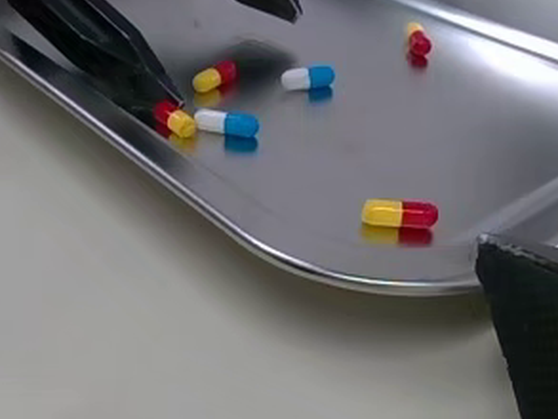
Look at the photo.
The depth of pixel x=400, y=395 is 7 in.
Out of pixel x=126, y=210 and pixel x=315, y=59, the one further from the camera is pixel x=315, y=59.
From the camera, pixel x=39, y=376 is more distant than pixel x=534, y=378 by 3 in.
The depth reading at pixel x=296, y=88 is 11 in.
